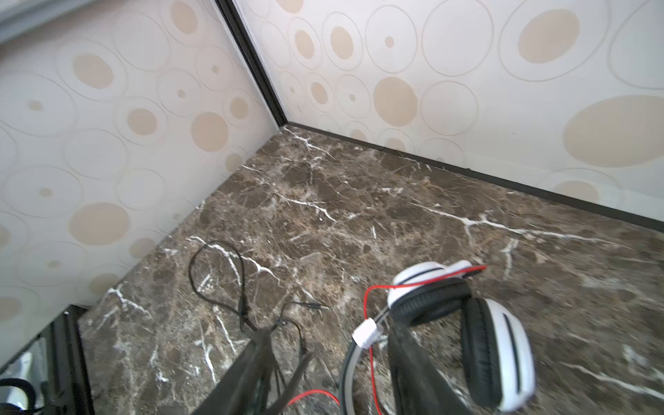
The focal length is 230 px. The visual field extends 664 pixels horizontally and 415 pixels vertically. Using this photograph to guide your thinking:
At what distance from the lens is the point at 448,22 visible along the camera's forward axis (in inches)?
13.61

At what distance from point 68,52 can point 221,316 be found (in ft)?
1.801

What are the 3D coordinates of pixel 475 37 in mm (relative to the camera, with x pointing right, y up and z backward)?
(209, 227, -337)

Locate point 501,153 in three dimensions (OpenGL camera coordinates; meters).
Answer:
(0.313, 0.087, -0.427)

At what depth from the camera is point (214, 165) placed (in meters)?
0.716

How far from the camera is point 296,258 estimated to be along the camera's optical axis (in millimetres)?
458

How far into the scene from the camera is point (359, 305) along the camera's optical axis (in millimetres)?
372

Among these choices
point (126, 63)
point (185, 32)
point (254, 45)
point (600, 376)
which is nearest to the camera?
point (600, 376)

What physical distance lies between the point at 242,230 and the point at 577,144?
625 mm

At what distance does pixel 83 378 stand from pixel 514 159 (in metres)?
0.886

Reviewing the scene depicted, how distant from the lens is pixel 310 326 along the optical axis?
37.5cm

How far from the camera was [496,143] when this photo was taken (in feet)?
1.388

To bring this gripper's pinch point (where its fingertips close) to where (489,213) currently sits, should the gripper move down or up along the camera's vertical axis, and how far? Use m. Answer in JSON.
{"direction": "up", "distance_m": 0.037}

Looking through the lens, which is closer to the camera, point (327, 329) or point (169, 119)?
point (327, 329)

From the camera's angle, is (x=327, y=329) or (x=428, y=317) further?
(x=327, y=329)

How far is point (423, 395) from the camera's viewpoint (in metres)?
0.062

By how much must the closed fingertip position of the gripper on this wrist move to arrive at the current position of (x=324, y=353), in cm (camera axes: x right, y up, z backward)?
(-0.9, -15.7, -25.2)

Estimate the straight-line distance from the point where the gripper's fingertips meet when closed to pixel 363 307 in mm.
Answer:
297

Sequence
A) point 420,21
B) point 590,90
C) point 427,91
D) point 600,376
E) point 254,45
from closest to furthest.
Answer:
point 600,376, point 590,90, point 420,21, point 427,91, point 254,45

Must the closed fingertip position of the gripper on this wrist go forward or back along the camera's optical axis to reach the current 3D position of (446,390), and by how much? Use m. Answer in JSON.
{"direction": "back", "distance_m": 0.032}

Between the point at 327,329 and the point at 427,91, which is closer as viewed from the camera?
the point at 327,329

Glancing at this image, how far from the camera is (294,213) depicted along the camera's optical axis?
0.529 metres

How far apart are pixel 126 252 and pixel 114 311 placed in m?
0.161

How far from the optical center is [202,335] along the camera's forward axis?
1.374 feet

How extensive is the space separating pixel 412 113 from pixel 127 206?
2.349 feet

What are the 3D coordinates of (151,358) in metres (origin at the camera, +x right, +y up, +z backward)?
(-0.326, -0.261, -0.422)

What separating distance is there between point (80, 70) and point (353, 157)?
1.905 feet
